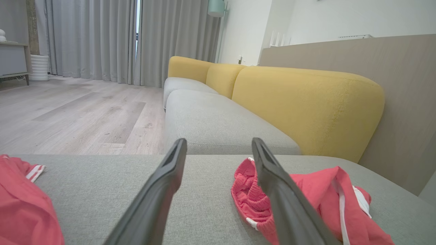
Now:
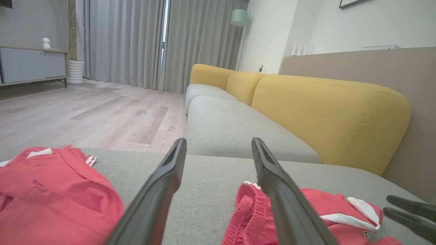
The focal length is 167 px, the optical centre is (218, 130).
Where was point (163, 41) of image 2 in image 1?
[137, 32]
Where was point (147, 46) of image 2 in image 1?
[119, 37]
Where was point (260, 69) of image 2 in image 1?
[239, 61]
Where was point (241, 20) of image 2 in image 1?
[218, 10]
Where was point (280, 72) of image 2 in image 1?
[259, 64]
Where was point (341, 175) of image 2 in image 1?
[322, 166]
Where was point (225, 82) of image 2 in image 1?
[205, 75]
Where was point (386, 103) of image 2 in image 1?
[362, 92]
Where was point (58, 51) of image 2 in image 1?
[16, 45]
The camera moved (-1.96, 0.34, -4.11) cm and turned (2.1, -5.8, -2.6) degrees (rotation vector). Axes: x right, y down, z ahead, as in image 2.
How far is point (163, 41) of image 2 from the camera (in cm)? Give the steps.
In image 1: (137, 32)
Lens distortion: small
With the camera's turn undone = (137, 32) rotated by (-2.1, 5.8, 2.6) degrees = (162, 41)
Parallax in x = 162 - 163 = -1 px, too small to triangulate
Estimated depth ≈ 317.4 cm
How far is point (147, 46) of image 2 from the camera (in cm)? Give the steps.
In image 1: (119, 37)
Lens distortion: small
With the camera's turn undone = (119, 37) rotated by (-2.1, 5.8, 2.6) degrees = (146, 46)
Parallax in x = 146 - 147 = -1 px, too small to triangulate
Estimated depth ≈ 311.0 cm
